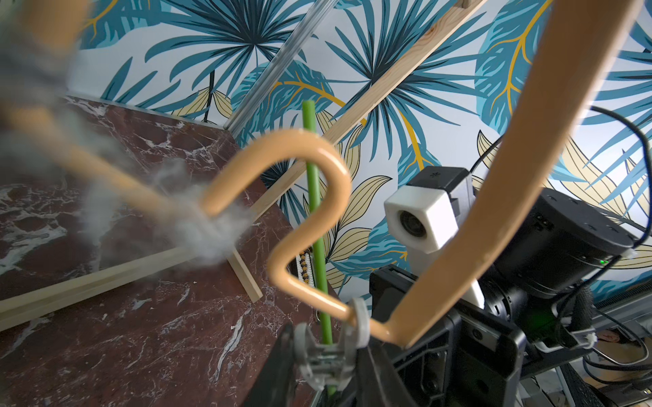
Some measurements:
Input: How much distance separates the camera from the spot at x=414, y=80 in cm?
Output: In this image, the depth of the spot at x=414, y=80 is roughly 61.7cm.
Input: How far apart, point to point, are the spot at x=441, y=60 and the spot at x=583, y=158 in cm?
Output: Straight-line distance, the spot at x=441, y=60 to the spot at x=583, y=158: 38.5cm.
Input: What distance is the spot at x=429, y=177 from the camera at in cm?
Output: The depth at the spot at x=429, y=177 is 14.5cm.
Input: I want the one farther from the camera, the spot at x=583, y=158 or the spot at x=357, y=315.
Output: Of the spot at x=583, y=158 and the spot at x=357, y=315, the one farther from the camera is the spot at x=583, y=158.
